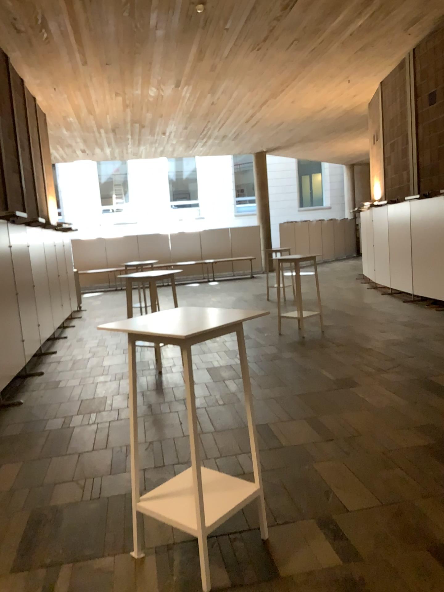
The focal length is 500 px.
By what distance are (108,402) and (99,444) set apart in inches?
36.4

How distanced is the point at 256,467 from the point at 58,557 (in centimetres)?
114

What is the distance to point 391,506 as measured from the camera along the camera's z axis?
2.73 metres

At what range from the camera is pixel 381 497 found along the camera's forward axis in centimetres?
282

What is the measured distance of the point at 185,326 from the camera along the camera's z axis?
216cm

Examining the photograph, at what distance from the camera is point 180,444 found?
12.4ft

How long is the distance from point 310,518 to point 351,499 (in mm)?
307

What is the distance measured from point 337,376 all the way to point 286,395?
672mm

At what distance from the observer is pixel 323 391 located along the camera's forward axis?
182 inches

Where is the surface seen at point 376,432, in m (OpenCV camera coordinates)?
(1.16, 1.06, 3.68)

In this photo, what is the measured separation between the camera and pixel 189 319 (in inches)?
88.3

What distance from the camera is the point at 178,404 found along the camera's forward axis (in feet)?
15.4

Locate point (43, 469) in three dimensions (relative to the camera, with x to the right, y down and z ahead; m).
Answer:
(-1.26, 1.28, 3.52)

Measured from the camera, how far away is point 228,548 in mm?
2473

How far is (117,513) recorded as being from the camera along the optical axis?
2.88 m

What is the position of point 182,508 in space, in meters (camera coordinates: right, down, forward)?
(-0.18, 1.03, 2.33)
